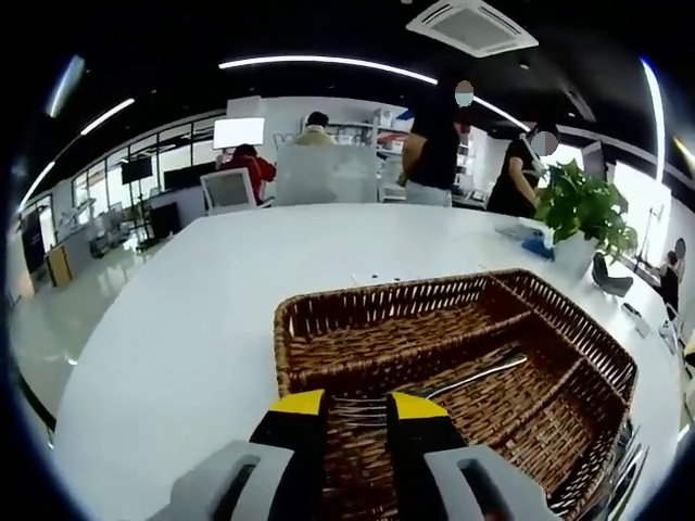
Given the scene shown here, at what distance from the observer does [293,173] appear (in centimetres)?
90.6

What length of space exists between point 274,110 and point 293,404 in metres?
4.870

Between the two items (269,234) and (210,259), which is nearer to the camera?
(210,259)

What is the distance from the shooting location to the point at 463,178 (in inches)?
187.57

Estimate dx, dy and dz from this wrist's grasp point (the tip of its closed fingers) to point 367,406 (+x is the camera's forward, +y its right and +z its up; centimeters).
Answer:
(2.7, 0.8, -4.2)

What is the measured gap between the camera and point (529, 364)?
180 millimetres

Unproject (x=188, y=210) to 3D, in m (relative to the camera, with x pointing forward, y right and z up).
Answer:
(2.761, -2.726, 1.117)

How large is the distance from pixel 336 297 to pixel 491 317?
192 mm

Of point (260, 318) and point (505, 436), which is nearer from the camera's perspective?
point (505, 436)

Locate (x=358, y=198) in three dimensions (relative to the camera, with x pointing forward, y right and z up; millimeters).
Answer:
(976, -6, 366)

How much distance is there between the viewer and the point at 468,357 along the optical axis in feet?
0.623

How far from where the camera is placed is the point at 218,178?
4.182 ft

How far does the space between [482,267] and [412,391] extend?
0.337 m

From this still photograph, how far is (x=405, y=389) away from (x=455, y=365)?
0.054 m

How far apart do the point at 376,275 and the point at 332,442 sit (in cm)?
26.1

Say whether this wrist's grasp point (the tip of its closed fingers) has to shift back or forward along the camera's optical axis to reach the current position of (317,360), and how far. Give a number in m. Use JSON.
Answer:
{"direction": "forward", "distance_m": 0.065}

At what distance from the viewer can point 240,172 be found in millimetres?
1293

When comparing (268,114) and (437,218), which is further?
(268,114)

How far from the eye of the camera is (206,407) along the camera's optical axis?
0.450ft

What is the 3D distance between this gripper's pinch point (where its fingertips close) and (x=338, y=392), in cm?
4.3

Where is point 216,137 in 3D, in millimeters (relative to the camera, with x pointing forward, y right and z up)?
(1725, -1526, 1521)

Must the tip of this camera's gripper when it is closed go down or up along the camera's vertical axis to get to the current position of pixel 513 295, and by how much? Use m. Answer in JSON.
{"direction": "up", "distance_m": 0.033}

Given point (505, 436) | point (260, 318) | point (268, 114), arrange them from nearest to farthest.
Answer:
point (505, 436) → point (260, 318) → point (268, 114)

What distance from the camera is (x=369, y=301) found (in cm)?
22.3

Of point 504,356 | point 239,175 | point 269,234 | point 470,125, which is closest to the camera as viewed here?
point 504,356

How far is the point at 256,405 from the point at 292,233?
0.419m

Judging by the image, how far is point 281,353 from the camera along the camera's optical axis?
14.0cm
